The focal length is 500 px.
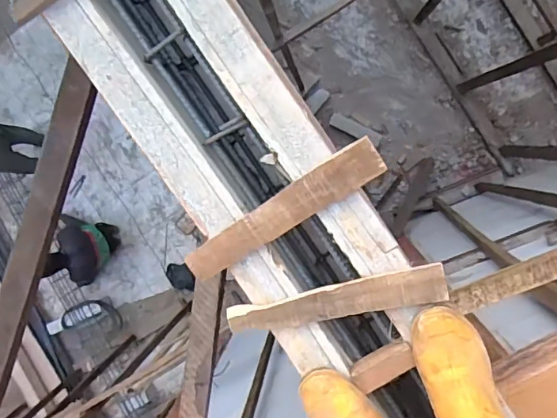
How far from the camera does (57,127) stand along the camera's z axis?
1137mm

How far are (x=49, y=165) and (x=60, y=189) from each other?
6.9cm

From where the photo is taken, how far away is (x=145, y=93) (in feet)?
2.547

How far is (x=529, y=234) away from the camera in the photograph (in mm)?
2278

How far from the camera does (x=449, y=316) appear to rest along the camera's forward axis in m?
0.720

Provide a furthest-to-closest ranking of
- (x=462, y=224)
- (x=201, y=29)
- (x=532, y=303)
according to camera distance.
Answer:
(x=462, y=224)
(x=532, y=303)
(x=201, y=29)

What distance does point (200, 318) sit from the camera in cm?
116.4

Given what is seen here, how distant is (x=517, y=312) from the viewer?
1.670m

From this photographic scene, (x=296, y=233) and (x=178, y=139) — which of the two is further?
(x=296, y=233)

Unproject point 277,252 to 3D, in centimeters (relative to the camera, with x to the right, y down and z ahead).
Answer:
(-0.2, 6.9, 79.1)

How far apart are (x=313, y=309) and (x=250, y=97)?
333 millimetres

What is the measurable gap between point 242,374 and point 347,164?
1.877m

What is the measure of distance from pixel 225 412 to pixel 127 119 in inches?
73.50

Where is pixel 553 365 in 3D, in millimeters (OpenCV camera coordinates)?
(600, 341, 1089)

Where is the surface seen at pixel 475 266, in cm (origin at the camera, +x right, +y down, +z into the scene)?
(91.4, 26.5, 231.6)

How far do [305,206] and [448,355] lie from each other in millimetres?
295

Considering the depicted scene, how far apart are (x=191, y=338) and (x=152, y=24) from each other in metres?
0.704

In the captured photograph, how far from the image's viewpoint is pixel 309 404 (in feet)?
2.526

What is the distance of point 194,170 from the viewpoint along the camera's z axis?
783 millimetres

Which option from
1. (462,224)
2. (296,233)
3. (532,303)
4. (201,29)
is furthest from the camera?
(462,224)

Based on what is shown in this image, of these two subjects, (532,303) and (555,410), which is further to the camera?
(532,303)

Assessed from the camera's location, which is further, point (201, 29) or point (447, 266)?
point (447, 266)

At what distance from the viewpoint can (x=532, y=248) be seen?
7.356ft
